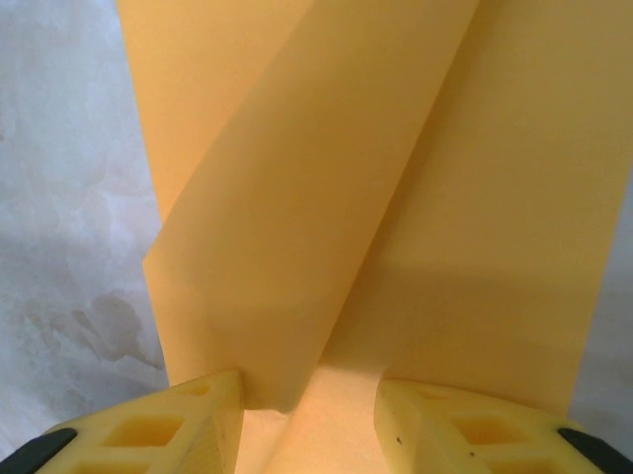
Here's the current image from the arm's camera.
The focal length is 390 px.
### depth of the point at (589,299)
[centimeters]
6.1 cm

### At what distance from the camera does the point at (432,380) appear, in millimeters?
77 mm

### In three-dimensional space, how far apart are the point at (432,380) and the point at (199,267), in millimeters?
58 mm

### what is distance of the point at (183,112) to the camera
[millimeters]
83 mm

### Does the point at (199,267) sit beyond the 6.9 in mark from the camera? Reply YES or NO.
NO

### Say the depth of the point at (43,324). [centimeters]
14.7 cm

